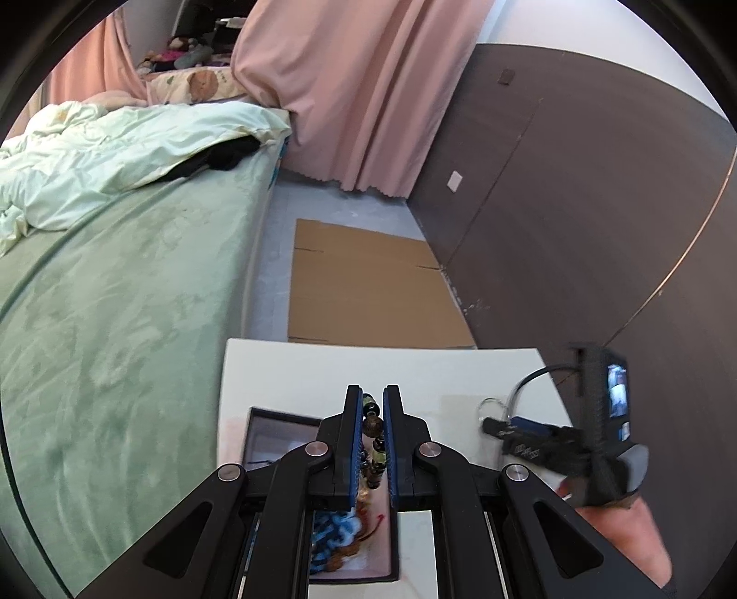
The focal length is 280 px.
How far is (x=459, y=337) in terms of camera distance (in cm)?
103.3

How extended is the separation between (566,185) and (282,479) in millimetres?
960

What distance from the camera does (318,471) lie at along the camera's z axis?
0.232 ft

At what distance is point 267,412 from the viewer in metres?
0.17

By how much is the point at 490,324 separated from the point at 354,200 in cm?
104.3

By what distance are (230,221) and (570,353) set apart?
85.0 centimetres

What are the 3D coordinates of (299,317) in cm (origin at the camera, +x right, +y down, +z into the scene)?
(-22.5, -1.0, 87.4)

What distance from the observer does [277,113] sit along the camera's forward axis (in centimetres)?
97.6

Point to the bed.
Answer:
(115, 322)

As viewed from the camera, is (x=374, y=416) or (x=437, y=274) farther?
(x=437, y=274)

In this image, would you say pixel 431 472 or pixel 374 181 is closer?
pixel 431 472

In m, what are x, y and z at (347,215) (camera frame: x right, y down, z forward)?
(-0.120, -0.539, 1.386)

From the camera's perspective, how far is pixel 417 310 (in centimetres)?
106.1

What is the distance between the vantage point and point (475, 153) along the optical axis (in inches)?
41.36

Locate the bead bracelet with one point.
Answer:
(378, 443)

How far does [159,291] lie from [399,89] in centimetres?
140.7

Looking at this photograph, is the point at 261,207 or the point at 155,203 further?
the point at 261,207

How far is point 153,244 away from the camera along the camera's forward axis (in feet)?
1.00

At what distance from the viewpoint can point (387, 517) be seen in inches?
6.32
